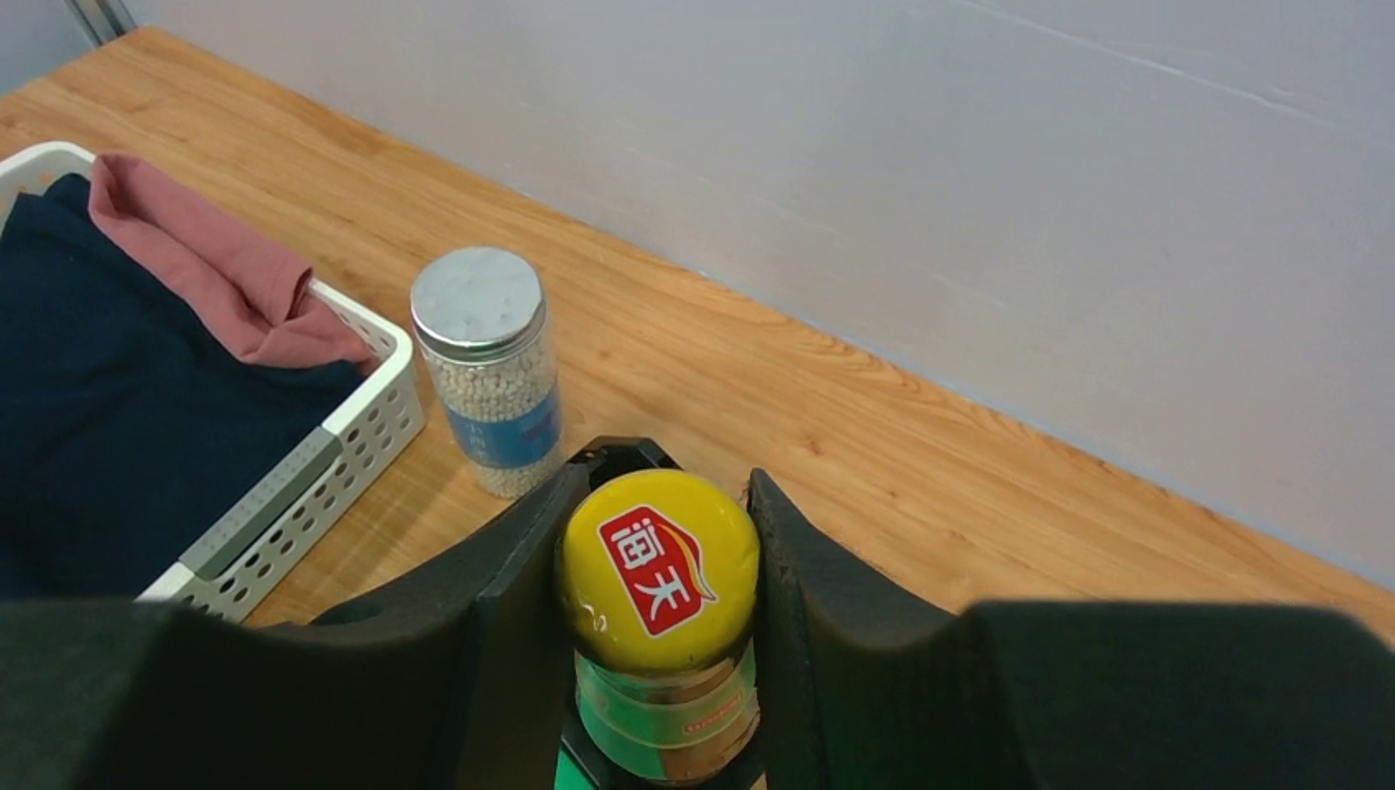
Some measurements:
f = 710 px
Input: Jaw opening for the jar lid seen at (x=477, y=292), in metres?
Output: Roughly 0.055m
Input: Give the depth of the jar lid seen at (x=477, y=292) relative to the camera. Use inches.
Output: Roughly 12.0in
